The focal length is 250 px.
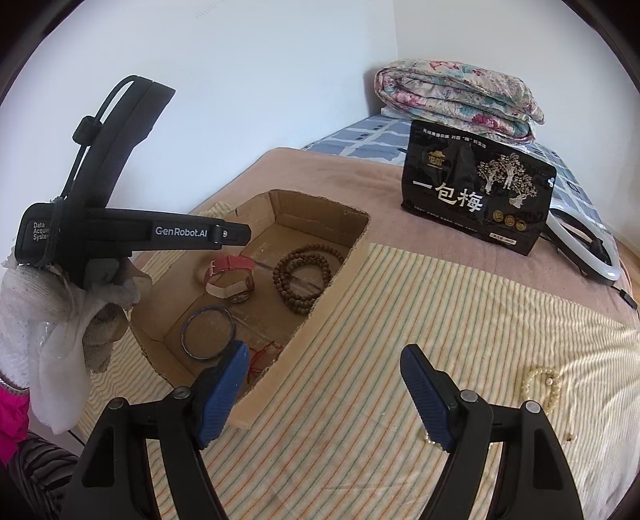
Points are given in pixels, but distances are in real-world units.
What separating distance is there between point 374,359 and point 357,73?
1.068m

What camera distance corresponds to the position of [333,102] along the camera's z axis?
720 mm

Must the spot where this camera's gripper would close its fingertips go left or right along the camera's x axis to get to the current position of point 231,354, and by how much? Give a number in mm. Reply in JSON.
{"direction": "left", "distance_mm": 40}

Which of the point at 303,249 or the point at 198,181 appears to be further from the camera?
the point at 198,181

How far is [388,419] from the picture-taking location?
0.184m

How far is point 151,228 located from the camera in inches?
3.72

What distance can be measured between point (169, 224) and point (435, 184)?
1.133 feet

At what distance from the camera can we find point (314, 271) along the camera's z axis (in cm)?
29.7

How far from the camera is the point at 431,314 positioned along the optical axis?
0.814 ft

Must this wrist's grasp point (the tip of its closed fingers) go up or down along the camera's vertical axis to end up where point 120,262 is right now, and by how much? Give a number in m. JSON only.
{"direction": "up", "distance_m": 0.046}

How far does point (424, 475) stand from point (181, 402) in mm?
198

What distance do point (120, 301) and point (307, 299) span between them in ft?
0.611

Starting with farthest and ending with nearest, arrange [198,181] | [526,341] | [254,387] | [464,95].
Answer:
[464,95]
[198,181]
[526,341]
[254,387]

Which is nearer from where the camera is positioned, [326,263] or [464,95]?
[326,263]

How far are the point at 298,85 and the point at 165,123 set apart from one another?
422mm

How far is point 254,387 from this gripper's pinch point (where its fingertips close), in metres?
0.068

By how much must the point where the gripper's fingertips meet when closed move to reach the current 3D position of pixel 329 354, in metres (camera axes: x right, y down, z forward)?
(0.005, 0.039, 0.105)

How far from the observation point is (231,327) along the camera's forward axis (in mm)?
256

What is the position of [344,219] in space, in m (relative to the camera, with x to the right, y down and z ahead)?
(0.027, -0.072, 0.295)

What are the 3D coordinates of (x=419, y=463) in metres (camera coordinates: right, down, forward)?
(0.082, 0.156, 0.152)

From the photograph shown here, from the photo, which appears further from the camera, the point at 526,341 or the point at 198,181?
the point at 198,181

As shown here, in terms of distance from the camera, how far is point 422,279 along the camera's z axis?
281 mm

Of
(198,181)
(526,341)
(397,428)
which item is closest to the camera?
(397,428)

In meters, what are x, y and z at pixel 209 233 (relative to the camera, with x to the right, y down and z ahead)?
(-0.064, -0.025, 0.127)

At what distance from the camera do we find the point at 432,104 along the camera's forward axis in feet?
2.489

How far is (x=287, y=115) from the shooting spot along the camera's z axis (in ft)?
1.918

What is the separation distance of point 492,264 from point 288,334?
0.289 metres
